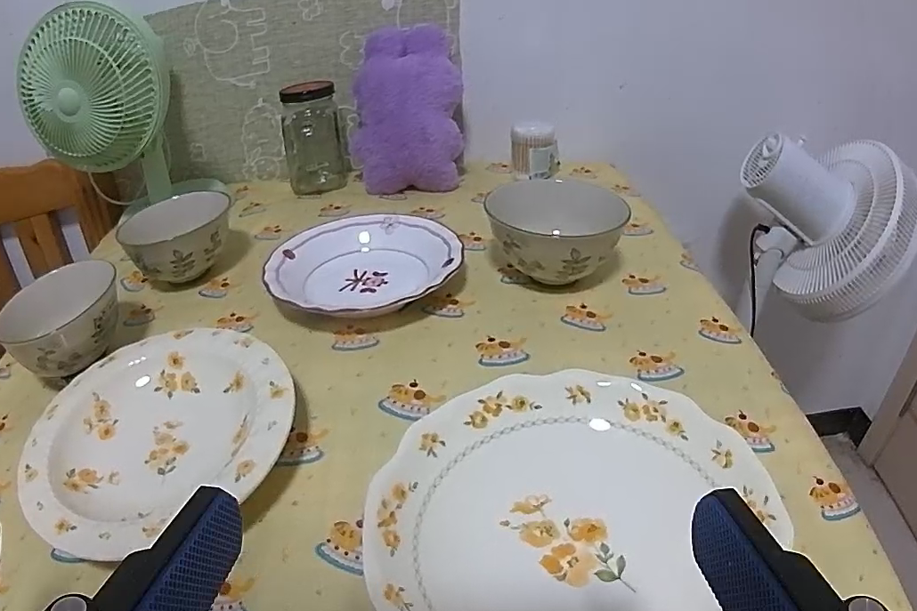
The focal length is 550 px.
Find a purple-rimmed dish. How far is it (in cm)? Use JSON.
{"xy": [353, 268], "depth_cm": 50.6}
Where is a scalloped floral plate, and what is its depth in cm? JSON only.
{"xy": [531, 565], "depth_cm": 25.7}
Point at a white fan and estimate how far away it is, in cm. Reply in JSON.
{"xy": [848, 211], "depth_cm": 60.0}
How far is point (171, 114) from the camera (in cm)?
67.4
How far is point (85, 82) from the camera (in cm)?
43.1
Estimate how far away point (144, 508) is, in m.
0.279
